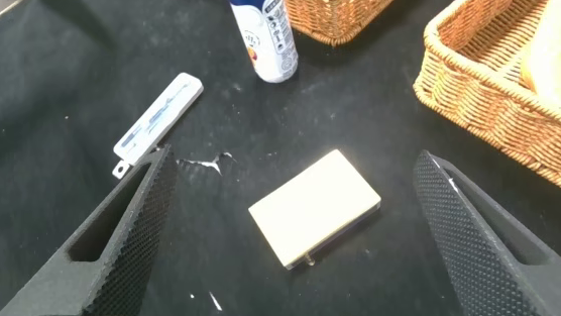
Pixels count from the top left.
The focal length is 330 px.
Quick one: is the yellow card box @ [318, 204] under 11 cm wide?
Yes.
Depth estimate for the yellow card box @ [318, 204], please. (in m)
I'd say 0.279 m.
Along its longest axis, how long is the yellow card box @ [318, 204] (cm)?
About 9.6 cm, I think.
